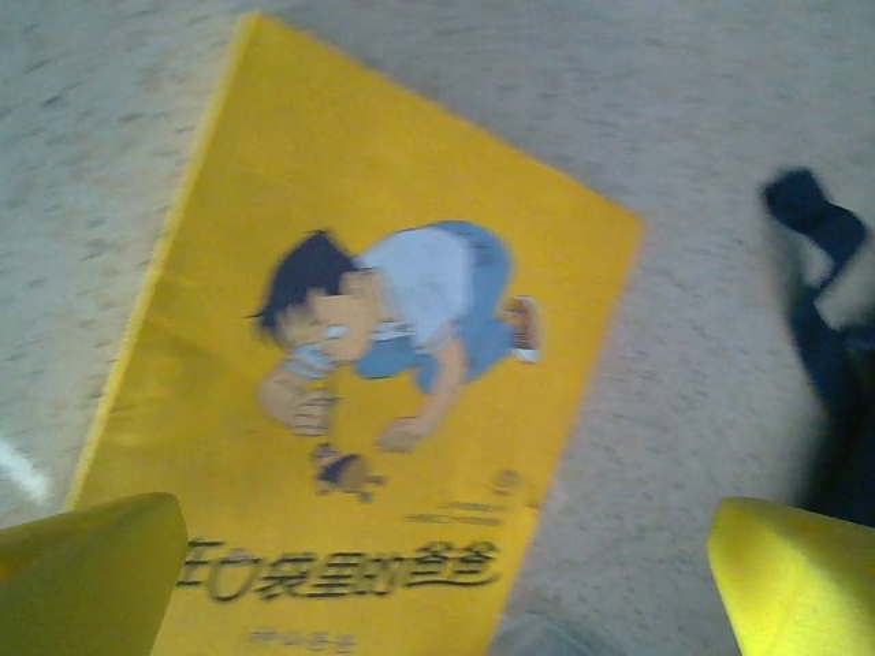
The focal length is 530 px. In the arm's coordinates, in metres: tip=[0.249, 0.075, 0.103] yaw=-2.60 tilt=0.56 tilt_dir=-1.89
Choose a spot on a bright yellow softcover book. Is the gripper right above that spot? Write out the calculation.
Bright yellow softcover book: at (380, 297)
Spot straight below the gripper: (337, 413)
Offset right in the picture ≈ 0.014 m
Offset up in the picture ≈ 0.035 m
Picture right, in the arm's axes = (cos(yaw), sin(yaw)) = (cos(-2.60), sin(-2.60)) = (-0.857, -0.516)
Picture up, in the arm's axes = (-sin(yaw), cos(yaw)) = (0.516, -0.857)
Move = offset right × picture right + offset up × picture up = 0.014 × (-0.857, -0.516) + 0.035 × (0.516, -0.857) = (0.006, -0.037) m
Target = tip + move = (0.249, 0.075) + (0.006, -0.037) = (0.255, 0.038) m
Length of the move = √(0.006² + (-0.037)²) = 0.037 m
Lined up (within 0.02 m)? 0.037 ≥ 0.02, so no
